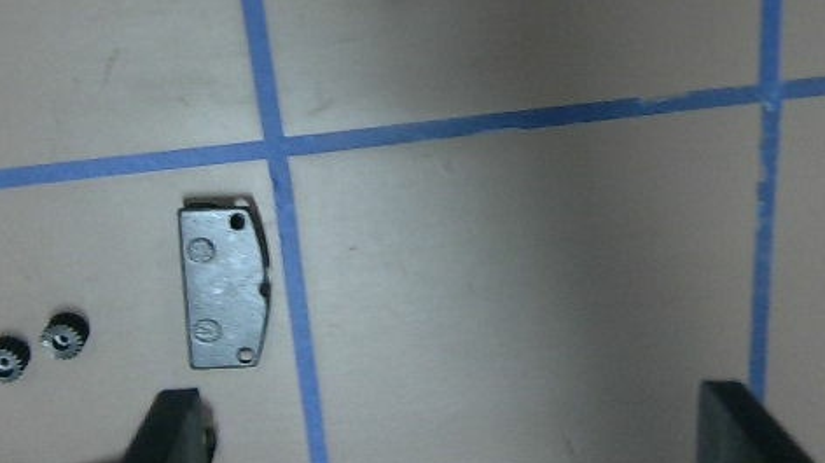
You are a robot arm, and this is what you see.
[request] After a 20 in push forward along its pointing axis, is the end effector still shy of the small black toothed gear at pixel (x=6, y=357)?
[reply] No.
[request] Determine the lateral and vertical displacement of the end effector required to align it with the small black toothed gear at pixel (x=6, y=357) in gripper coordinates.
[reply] Left: 8.1 in, down: 3.8 in.
